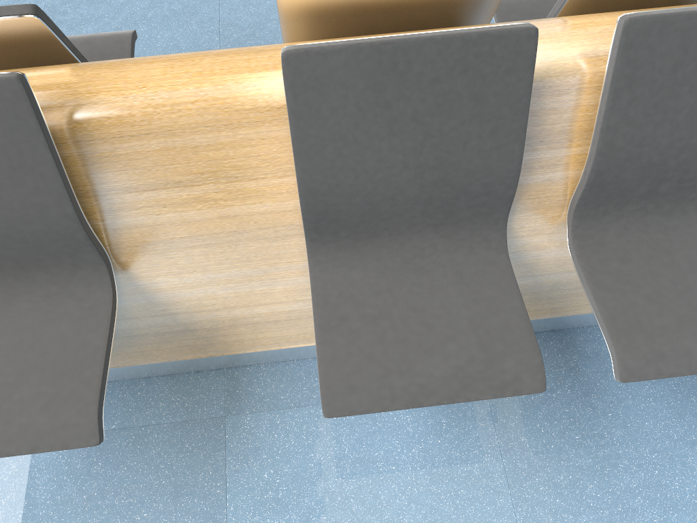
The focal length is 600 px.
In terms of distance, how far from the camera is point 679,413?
166 cm

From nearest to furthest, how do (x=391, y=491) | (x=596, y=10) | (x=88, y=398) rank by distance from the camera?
(x=88, y=398), (x=596, y=10), (x=391, y=491)

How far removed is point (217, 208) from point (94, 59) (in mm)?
788

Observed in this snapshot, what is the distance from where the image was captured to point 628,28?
1.15 meters

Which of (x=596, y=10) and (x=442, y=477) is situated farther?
(x=442, y=477)

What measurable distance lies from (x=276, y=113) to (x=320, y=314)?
465 millimetres

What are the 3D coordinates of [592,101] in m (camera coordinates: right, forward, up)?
(0.53, 1.31, 0.35)

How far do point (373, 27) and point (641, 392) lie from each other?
1.23m

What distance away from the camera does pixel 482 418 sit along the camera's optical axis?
1.67 metres

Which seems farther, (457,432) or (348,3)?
(457,432)

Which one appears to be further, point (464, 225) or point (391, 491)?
point (391, 491)

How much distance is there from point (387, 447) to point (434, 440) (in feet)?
0.43

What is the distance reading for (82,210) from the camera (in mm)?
1313

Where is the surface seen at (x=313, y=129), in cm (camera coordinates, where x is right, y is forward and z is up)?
(-7, 122, 27)

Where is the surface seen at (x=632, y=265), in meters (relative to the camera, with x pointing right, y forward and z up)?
(0.69, 1.46, -0.01)

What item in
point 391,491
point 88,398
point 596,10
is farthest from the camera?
point 391,491

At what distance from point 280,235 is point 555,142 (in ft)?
2.22

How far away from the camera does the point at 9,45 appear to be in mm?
1289

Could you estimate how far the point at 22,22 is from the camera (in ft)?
3.97

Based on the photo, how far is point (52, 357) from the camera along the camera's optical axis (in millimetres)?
1362

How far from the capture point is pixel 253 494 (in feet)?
5.20

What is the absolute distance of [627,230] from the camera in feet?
4.91

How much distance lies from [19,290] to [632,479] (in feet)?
5.30
